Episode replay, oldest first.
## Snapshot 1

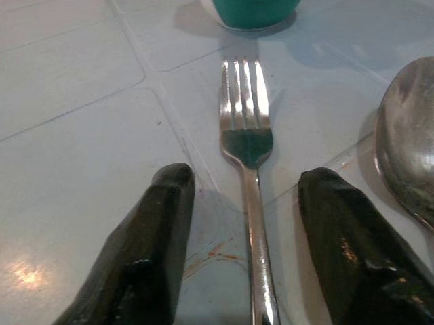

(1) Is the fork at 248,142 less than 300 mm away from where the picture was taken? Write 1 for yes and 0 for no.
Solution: 1
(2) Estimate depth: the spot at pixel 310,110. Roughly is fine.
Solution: 139 mm.
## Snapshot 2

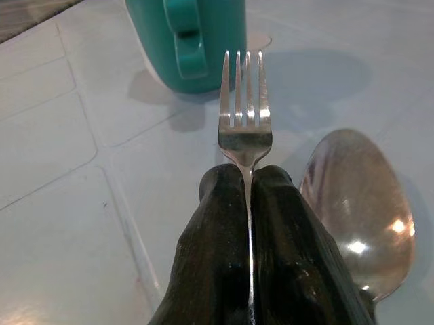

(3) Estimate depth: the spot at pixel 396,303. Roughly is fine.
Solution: 88 mm.
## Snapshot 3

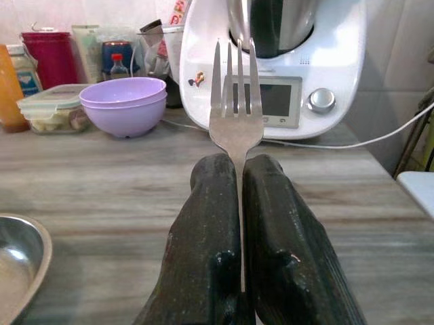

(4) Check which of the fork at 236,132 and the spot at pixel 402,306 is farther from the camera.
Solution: The spot at pixel 402,306.
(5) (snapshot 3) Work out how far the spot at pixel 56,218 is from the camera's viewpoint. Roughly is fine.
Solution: 276 mm.
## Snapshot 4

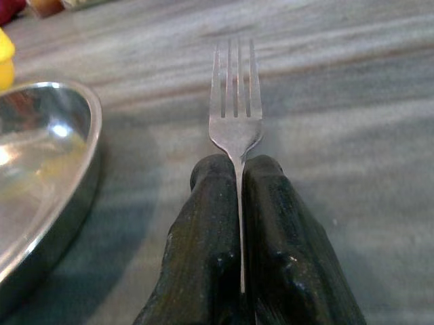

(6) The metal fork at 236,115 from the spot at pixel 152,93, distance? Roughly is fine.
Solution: 63 mm.
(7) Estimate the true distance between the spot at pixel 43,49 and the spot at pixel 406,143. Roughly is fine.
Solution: 350 mm.
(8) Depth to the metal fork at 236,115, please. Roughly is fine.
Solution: 137 mm.
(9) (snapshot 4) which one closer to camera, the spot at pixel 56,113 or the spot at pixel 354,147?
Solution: The spot at pixel 354,147.
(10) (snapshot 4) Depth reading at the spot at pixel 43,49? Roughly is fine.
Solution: 306 mm.
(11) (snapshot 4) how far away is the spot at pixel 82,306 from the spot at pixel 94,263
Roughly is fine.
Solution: 14 mm.
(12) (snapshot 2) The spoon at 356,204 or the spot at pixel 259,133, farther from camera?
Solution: The spot at pixel 259,133.
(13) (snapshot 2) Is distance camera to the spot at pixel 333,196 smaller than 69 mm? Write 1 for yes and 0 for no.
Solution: 0
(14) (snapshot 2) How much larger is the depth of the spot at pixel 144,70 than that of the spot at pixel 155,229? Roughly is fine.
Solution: 117 mm.
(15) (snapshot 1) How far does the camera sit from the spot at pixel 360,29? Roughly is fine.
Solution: 181 mm.
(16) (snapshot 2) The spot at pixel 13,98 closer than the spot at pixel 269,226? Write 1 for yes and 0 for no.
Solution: 0
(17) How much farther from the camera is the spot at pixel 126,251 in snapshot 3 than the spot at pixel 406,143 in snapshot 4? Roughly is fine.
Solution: 135 mm.
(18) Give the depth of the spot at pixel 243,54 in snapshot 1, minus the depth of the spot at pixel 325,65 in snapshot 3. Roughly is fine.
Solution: -241 mm.
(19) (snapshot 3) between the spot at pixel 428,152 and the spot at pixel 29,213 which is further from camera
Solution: The spot at pixel 428,152.
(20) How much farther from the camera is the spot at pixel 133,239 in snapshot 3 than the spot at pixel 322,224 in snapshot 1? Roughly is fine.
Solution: 169 mm.
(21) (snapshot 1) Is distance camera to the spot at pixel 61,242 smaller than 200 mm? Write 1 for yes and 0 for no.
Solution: 1
